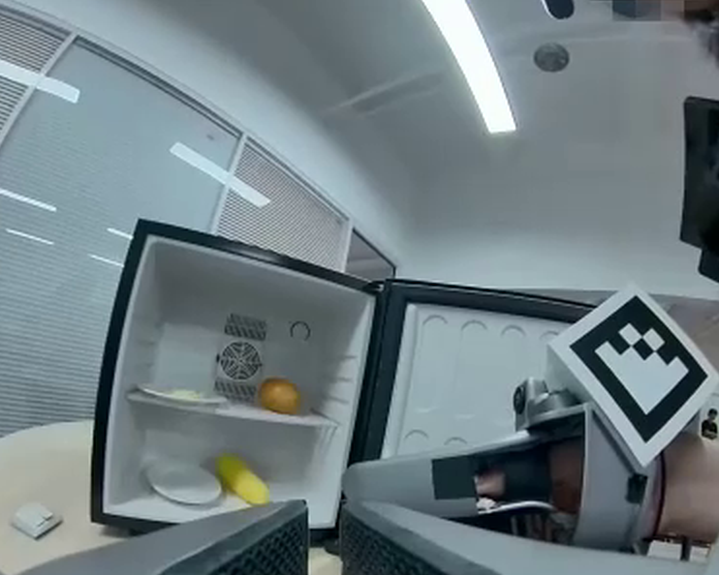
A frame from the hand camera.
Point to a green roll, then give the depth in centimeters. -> I can't find the green roll in this picture.
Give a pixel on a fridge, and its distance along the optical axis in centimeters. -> column 221, row 407, 40.3 cm
